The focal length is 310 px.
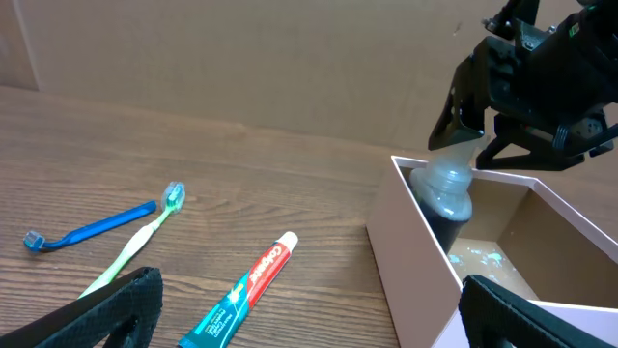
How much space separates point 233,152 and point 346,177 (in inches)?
7.23

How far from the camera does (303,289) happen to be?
298 millimetres

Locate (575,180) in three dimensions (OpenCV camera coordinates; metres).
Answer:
(0.571, 0.011, 0.667)

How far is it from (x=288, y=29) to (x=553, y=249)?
18.43 inches

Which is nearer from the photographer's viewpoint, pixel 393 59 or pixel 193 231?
pixel 193 231

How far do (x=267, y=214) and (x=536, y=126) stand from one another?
28.1 cm

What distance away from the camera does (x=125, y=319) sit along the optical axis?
77 millimetres

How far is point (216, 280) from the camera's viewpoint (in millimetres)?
289

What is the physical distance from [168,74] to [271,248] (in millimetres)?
396

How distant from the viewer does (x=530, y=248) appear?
0.355 metres

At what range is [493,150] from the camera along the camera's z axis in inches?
11.16

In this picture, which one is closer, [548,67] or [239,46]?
[548,67]

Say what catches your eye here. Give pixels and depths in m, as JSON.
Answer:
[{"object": "green toothbrush", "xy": [145, 232], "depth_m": 0.313}, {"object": "dark bottle", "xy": [446, 202], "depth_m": 0.279}, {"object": "toothpaste tube", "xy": [245, 289], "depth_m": 0.272}]

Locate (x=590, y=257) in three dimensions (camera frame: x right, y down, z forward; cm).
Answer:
(26.1, 7.7, 28.9)

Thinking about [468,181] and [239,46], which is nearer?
[468,181]

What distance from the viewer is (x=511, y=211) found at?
15.09 inches

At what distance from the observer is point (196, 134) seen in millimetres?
529

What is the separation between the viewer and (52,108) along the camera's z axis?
51.2 cm
